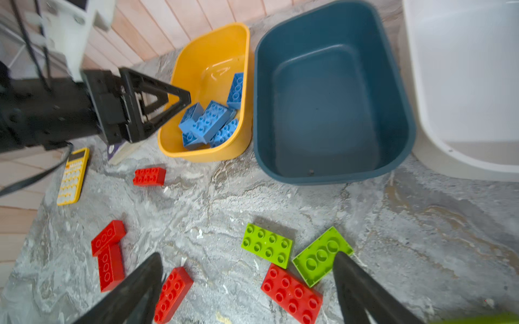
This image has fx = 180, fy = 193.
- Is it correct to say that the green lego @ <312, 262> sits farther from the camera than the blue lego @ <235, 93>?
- No
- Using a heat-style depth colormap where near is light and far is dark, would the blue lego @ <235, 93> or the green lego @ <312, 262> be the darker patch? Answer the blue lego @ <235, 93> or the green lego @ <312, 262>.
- The blue lego
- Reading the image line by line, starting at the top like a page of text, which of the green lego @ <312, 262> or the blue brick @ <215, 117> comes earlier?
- The blue brick
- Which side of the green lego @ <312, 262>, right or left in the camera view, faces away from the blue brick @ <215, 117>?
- Right
